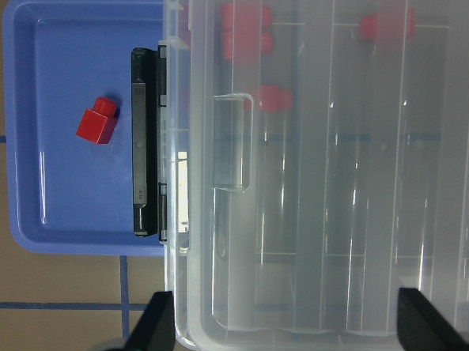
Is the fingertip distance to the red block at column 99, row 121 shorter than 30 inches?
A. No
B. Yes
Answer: B.
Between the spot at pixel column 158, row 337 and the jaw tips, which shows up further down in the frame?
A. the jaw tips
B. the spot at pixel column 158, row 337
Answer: B.
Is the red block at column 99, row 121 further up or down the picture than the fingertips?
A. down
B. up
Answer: B.
